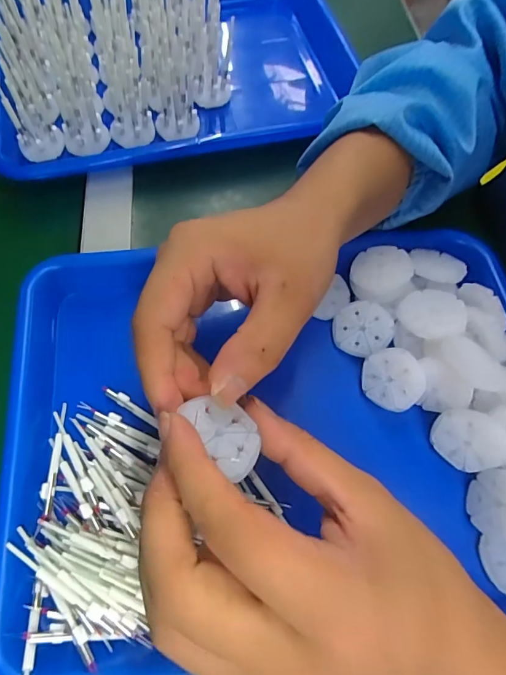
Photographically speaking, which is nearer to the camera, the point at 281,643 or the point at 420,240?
the point at 281,643

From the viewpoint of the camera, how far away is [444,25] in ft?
1.026

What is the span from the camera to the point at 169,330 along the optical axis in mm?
184

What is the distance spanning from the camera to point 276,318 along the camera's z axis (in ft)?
0.611

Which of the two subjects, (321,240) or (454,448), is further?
(454,448)

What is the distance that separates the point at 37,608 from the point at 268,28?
1.788ft

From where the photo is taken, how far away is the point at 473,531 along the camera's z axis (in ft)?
0.886

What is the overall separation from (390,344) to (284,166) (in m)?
0.184

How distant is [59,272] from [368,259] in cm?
21.6

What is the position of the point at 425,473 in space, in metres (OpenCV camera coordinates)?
(0.104, 0.083, 0.284)

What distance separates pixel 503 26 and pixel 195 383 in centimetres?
30.1

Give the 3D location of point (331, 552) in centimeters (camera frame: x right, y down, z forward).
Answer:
(2.5, 7.2, 14.9)

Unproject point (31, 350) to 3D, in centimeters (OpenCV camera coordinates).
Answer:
(-15.0, 0.9, 26.6)

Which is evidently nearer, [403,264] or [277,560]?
[277,560]

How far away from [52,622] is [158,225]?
0.271 metres

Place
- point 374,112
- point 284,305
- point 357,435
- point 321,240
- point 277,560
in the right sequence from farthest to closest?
1. point 357,435
2. point 374,112
3. point 321,240
4. point 284,305
5. point 277,560

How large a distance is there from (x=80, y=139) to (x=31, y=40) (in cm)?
11.3

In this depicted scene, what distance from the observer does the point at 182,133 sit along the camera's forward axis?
0.358 meters

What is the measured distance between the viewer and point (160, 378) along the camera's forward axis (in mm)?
183

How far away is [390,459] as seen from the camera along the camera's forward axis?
290 mm

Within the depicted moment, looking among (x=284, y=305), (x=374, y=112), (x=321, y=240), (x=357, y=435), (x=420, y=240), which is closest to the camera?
(x=284, y=305)

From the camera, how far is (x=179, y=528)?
0.505 feet

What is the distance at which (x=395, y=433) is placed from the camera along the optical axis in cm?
29.1
